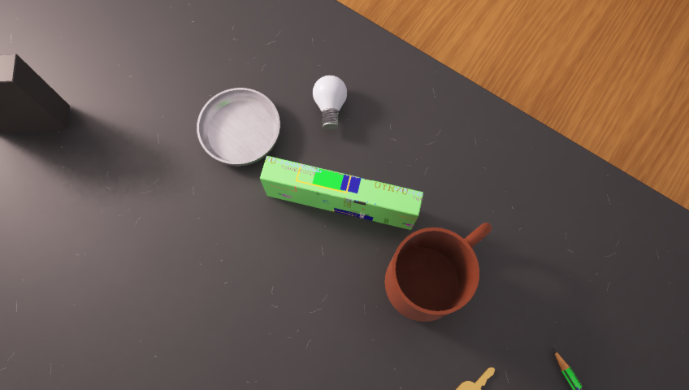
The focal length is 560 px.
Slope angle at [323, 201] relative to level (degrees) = 90
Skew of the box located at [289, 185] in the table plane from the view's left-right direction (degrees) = 14
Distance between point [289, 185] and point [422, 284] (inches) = 6
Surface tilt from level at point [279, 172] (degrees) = 0
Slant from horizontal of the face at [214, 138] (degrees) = 0
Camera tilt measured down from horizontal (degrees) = 73
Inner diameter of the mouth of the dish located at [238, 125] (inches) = 3
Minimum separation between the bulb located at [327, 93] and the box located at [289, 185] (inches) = 2
